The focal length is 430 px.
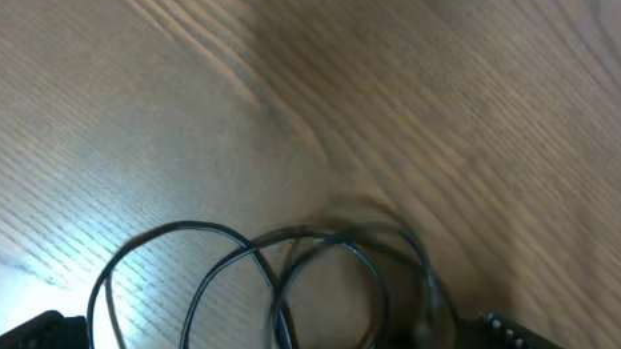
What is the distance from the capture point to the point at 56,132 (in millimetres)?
281

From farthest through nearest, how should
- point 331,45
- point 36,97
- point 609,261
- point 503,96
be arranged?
point 609,261 > point 503,96 > point 331,45 > point 36,97

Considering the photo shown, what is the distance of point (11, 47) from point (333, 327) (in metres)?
0.304

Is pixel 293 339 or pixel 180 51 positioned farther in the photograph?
pixel 293 339

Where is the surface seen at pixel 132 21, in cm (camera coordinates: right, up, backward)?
(-12.3, 10.5, -29.0)

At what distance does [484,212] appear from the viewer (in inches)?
14.32

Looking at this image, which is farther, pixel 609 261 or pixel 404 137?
pixel 609 261

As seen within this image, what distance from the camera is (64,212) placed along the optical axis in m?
0.284

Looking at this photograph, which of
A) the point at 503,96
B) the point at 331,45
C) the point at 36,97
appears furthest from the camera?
the point at 503,96

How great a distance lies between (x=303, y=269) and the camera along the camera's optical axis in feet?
1.075

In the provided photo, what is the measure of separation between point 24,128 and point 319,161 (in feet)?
0.676

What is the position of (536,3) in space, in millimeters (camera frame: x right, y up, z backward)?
(180, 137, -365)

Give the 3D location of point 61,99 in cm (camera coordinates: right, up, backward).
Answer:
(-16.9, 5.1, -28.1)

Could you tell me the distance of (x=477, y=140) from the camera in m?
0.359

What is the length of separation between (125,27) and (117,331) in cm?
21.4

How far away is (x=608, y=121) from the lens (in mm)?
388

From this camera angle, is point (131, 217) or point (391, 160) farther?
point (391, 160)

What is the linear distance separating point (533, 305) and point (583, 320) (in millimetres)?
53

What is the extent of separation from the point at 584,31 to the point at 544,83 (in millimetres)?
56

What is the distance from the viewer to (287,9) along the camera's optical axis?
316 millimetres

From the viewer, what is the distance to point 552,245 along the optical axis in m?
0.381

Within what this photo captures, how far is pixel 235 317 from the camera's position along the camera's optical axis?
0.317 m

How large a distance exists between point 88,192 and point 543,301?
37.7 cm
